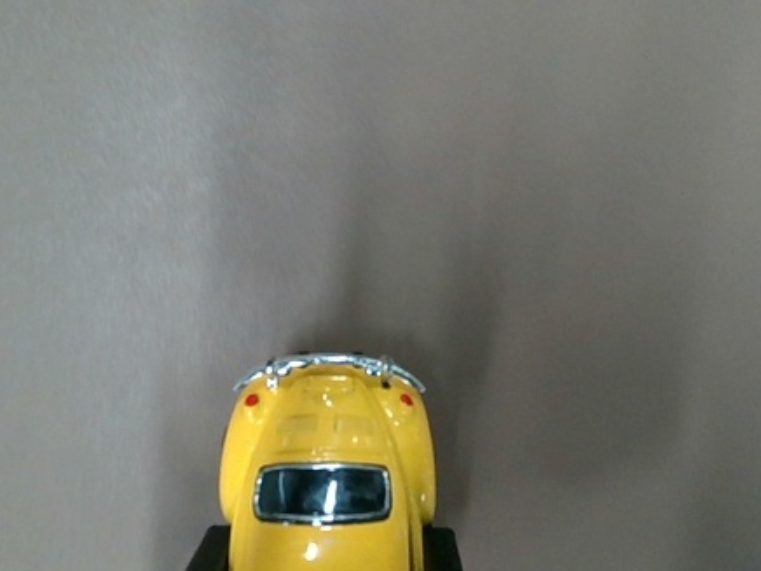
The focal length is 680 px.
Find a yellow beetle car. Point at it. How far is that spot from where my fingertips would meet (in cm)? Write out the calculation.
Where the fingertips would meet: pixel (329, 565), depth ≈ 16.4 cm
Yellow beetle car: pixel (329, 468), depth ≈ 13.3 cm
Forward = object depth − fingertip depth = 13.3 − 16.4 = -3.1 cm
Right of the fingertips ≈ 0.2 cm
Down from the fingertips ≈ -3.1 cm
Total distance = √(forward² + right² + down²) = √((-3.1)² + 0.2² + (-3.1)²) = 4.4 cm
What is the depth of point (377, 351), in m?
0.18
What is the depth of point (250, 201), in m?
0.18
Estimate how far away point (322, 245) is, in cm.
17.9
